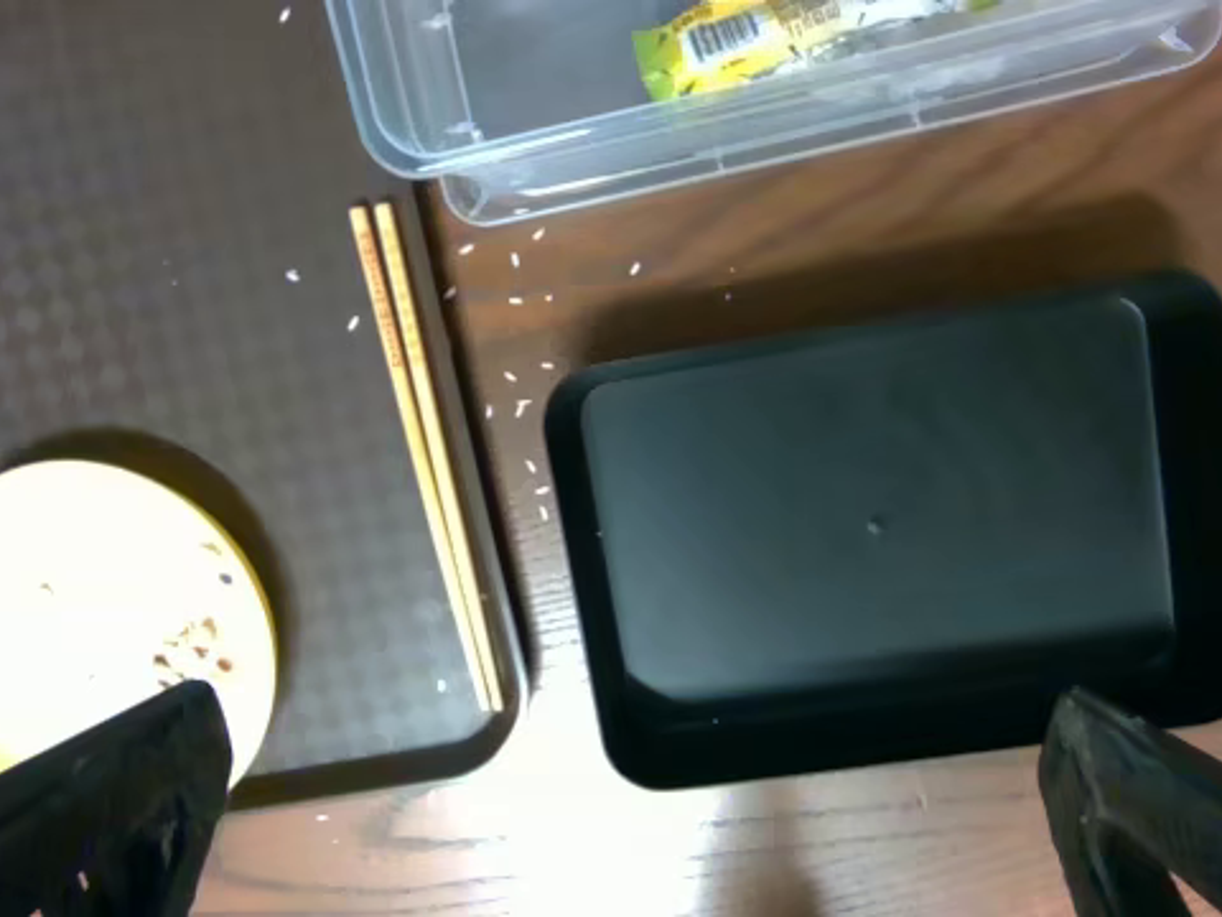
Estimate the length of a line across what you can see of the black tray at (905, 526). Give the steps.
Actual size ≈ 19.0 cm
Opposite edges: (878, 325), (947, 752)
Size in the image = sqrt((947 - 878)^2 + (752 - 325)^2) = 433 px
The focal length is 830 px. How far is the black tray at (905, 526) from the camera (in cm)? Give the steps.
Distance from the camera = focal length * actual size / size in the image = 830 * 19.0 / 433 = 36.4 cm
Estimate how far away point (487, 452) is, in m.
0.383
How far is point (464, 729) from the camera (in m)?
0.401
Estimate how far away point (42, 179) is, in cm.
38.1
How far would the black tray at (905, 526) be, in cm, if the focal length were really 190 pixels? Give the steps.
Distance from the camera = focal length * actual size / size in the image = 190 * 19.0 / 433 = 8.3 cm
